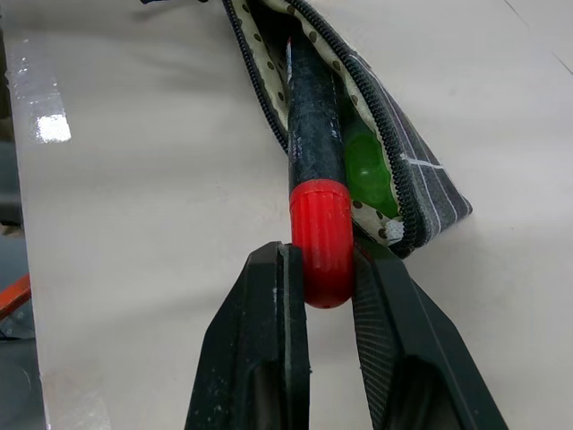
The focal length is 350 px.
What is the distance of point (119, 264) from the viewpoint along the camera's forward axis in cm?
18.6

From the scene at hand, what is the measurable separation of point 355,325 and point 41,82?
25.7 cm

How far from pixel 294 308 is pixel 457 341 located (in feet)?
0.099

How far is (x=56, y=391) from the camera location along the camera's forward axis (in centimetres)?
16.2

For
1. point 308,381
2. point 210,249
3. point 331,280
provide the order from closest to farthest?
point 308,381
point 331,280
point 210,249

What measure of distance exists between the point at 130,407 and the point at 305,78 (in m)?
0.161

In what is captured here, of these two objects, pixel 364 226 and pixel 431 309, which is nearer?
pixel 431 309

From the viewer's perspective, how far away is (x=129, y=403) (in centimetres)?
16.1

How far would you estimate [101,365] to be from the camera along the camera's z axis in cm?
16.7

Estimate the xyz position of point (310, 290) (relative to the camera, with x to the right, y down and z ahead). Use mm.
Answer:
(7, 19, 88)

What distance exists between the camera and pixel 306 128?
0.115 m

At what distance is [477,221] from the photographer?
209 millimetres

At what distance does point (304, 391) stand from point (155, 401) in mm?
131

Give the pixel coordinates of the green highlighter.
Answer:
(367, 175)

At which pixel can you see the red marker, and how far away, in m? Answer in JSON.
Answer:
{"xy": [321, 243], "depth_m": 0.091}

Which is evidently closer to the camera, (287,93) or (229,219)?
(287,93)

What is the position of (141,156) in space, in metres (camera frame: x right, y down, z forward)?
(-0.085, -0.036, 0.214)

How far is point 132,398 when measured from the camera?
0.532ft

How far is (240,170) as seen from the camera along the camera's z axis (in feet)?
0.704
